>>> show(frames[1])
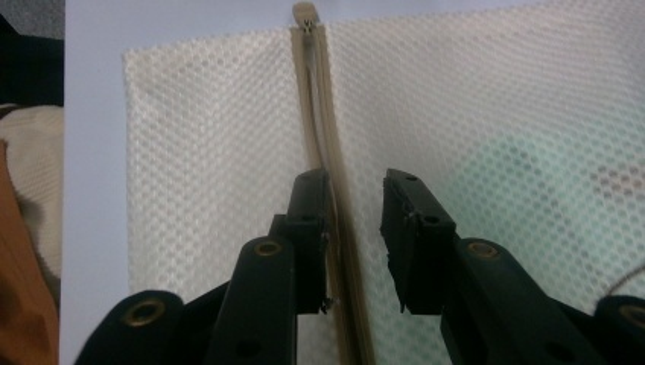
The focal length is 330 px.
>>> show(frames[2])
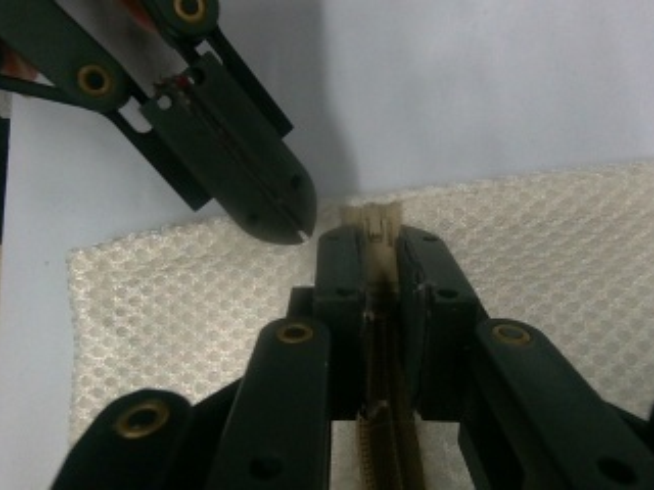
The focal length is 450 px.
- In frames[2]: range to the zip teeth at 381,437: 8.7 cm
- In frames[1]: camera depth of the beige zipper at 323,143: 14.2 cm
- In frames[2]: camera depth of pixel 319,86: 13.2 cm
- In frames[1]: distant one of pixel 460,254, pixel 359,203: pixel 359,203
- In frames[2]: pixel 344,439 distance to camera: 9.4 cm
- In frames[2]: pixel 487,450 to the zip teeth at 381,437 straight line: 2.8 cm
